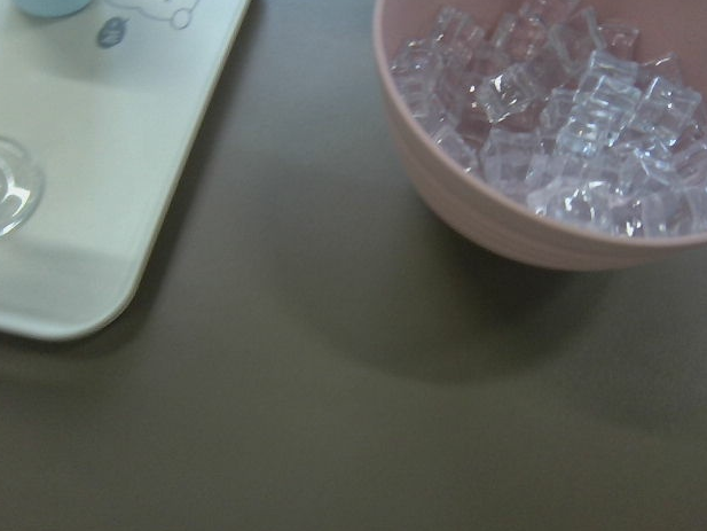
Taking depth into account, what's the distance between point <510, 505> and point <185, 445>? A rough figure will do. 14 centimetres or so.
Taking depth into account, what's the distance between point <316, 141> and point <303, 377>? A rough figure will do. 13 centimetres or so.
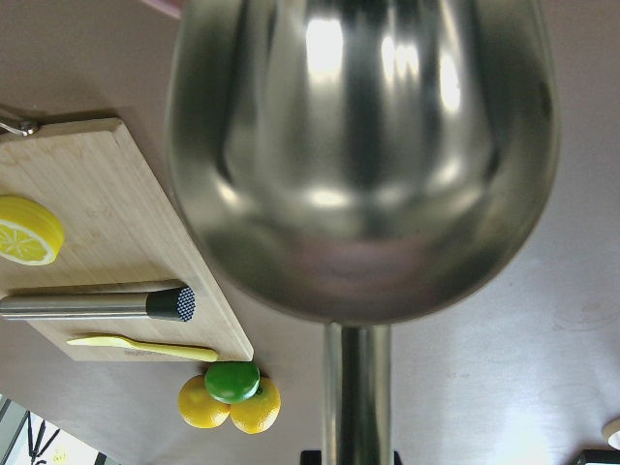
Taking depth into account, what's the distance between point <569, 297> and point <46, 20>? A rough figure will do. 45 centimetres or so.
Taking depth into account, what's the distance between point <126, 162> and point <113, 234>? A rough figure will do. 9 centimetres or so.
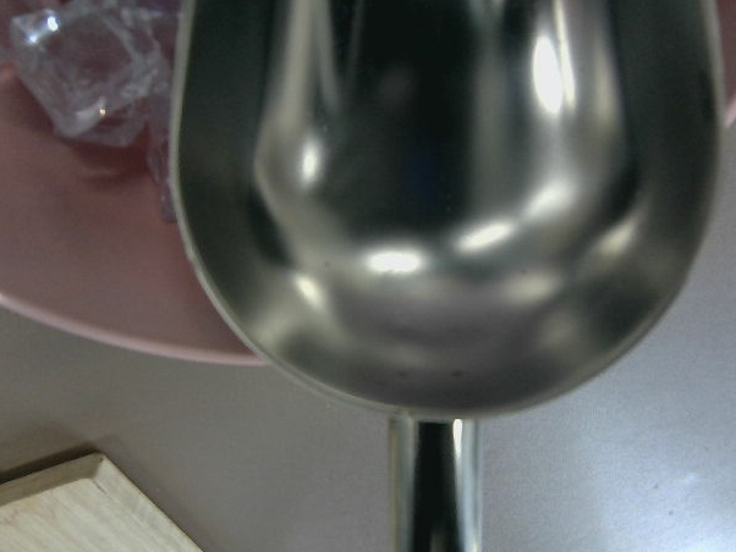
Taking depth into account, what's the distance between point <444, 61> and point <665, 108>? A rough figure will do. 4 centimetres or so.
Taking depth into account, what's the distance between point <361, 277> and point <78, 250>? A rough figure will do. 7 centimetres or so.
